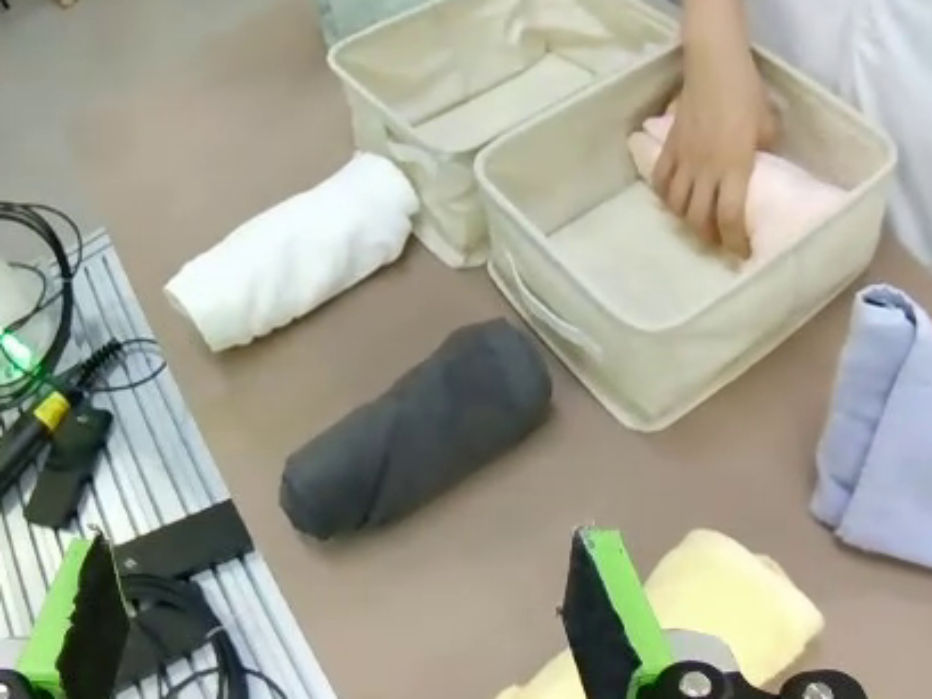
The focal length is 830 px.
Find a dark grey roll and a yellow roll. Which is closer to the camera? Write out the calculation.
Dark grey roll: at (420, 429), depth ≈ 56.6 cm
Yellow roll: at (734, 606), depth ≈ 43.7 cm
Compare the depths: 43.7 < 56.6
Closer: yellow roll
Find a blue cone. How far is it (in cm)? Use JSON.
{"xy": [910, 429], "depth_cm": 41.1}
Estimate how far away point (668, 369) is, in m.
0.53
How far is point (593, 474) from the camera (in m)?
0.59
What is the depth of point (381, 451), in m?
0.56
